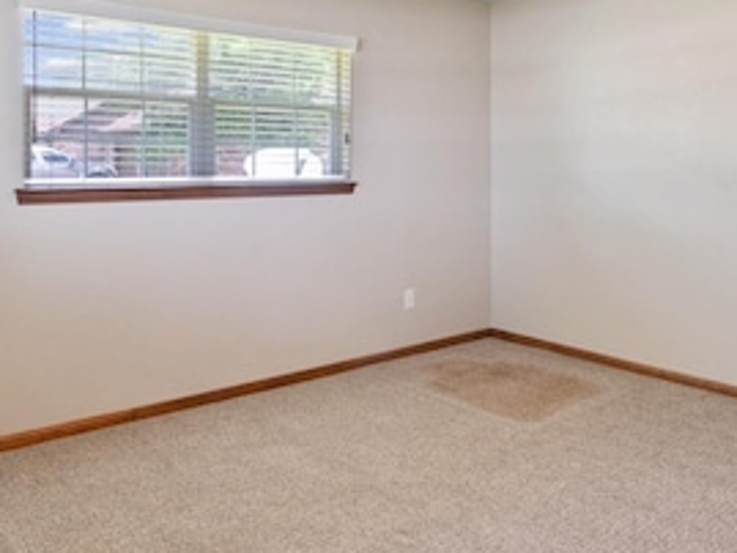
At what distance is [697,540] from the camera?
242cm

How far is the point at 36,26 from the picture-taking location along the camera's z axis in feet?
10.2

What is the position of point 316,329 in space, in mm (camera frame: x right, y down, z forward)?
(-269, 263, 4193)

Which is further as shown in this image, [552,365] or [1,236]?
[552,365]

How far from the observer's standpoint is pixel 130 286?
3.52 meters

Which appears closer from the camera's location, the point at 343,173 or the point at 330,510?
the point at 330,510

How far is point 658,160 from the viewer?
3.94 m

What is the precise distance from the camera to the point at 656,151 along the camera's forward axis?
3942 mm

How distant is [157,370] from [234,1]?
73.4 inches

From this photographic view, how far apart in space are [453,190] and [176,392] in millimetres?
2091

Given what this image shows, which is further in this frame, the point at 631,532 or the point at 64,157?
the point at 64,157

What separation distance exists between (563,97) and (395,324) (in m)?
1.75

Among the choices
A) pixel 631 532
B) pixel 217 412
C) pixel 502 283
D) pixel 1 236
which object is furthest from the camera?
pixel 502 283

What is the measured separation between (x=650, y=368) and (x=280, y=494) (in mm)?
2318

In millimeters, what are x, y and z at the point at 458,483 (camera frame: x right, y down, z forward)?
(354, 745, 2878)

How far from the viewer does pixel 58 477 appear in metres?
3.02

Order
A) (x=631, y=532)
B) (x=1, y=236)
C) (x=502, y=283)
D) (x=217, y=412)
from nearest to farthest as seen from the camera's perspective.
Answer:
(x=631, y=532) → (x=1, y=236) → (x=217, y=412) → (x=502, y=283)

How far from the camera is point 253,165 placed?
3.86 m

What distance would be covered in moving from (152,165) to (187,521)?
5.44ft

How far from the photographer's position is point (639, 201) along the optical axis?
4.07m

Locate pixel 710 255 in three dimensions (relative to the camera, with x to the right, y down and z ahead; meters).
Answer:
(1.83, -0.12, 3.78)

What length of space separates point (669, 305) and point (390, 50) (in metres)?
2.18

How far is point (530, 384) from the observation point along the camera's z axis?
400 centimetres
